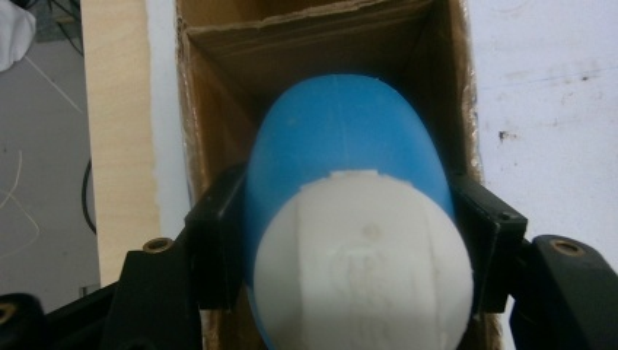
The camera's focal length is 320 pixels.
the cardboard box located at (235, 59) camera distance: 13.9cm
